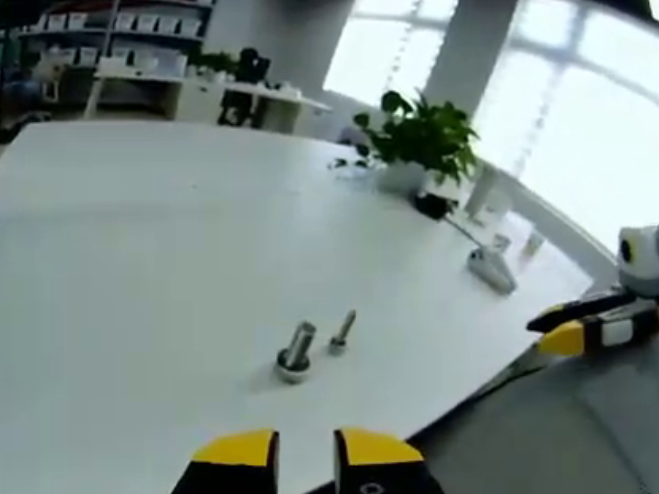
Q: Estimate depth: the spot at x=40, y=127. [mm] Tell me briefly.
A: The camera is 740 millimeters from the spot at x=40, y=127.
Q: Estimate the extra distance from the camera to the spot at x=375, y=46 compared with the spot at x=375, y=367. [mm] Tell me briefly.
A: About 3479 millimeters.
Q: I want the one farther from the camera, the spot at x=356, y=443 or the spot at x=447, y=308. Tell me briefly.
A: The spot at x=447, y=308 is the more distant one.
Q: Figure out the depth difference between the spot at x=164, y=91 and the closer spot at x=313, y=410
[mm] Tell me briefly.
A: Estimated 3070 millimeters.
